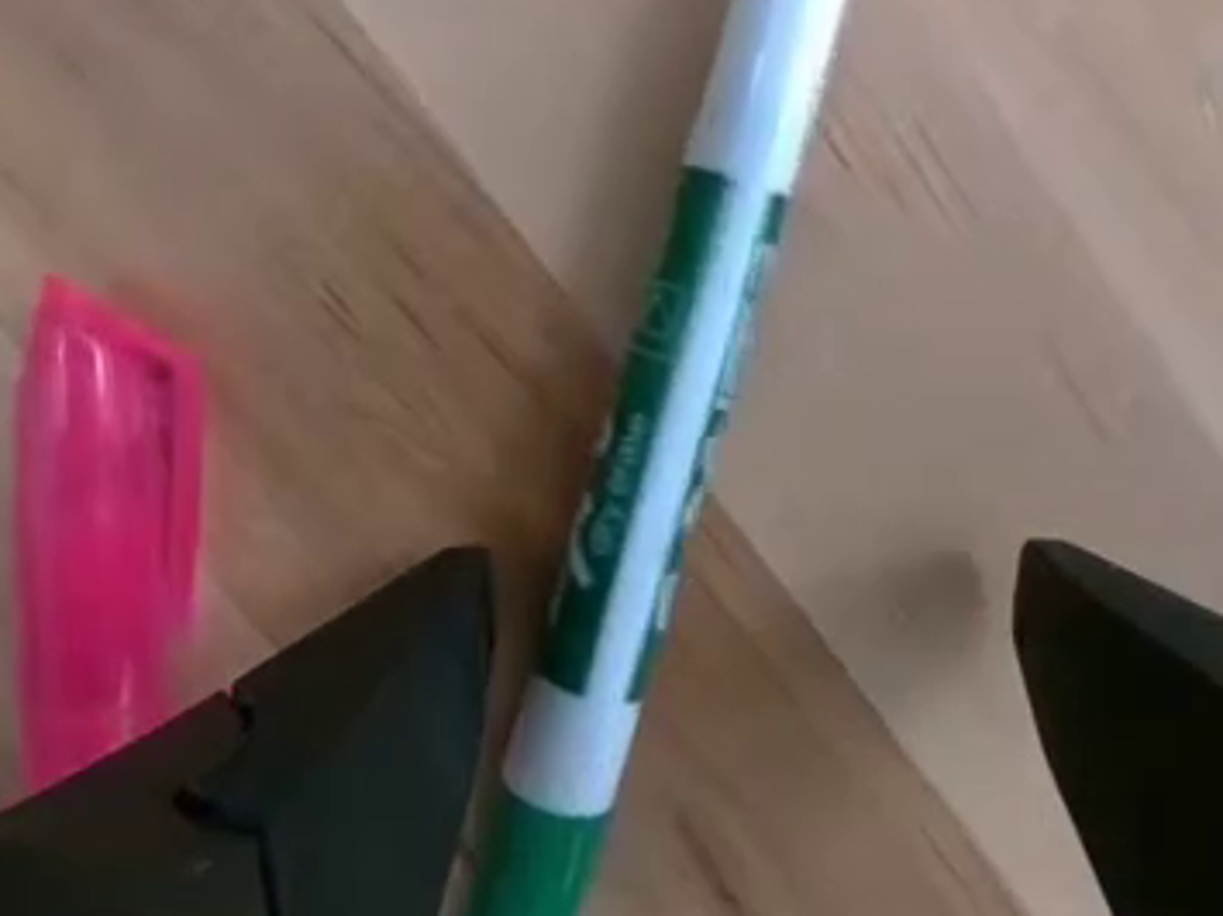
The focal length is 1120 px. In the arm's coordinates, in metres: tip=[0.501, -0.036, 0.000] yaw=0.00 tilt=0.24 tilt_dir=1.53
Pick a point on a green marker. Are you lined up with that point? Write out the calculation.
Green marker: at (559, 762)
Going straight down, the gripper lands at: (765, 576)
Error right in the picture ~ -0.020 m
Error up in the picture ~ -0.016 m
Picture right, in the arm's axes = (cos(yaw), sin(yaw)) = (cos(0.00), sin(0.00)) = (1.000, 0.000)
Picture up, in the arm's axes = (-sin(yaw), cos(yaw)) = (0.000, 1.000)
Move = error right * picture right + error up * picture up = -0.020 * (1.000, 0.000) + (-0.016) * (0.000, 1.000) = (-0.020, -0.016) m
Goal = tip + move = (0.501, -0.036) + (-0.020, -0.016) = (0.481, -0.052) m
Distance to move = sqrt((-0.020)**2 + (-0.016)**2) = 0.026 m
Lined up (within 0.02 m)? 0.026 >= 0.02, so no
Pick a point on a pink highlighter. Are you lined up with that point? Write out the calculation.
Pink highlighter: at (108, 401)
Going straight down, the gripper lands at: (765, 576)
Error right in the picture ~ -0.059 m
Error up in the picture ~ 0.019 m
Picture right, in the arm's axes = (cos(yaw), sin(yaw)) = (cos(0.00), sin(0.00)) = (1.000, 0.000)
Picture up, in the arm's axes = (-sin(yaw), cos(yaw)) = (0.000, 1.000)
Move = error right * picture right + error up * picture up = -0.059 * (1.000, 0.000) + 0.019 * (0.000, 1.000) = (-0.059, 0.019) m
Goal = tip + move = (0.501, -0.036) + (-0.059, 0.019) = (0.442, -0.017) m
Distance to move = sqrt((-0.059)**2 + 0.019**2) = 0.062 m
Lined up (within 0.02 m)? 0.062 >= 0.02, so no
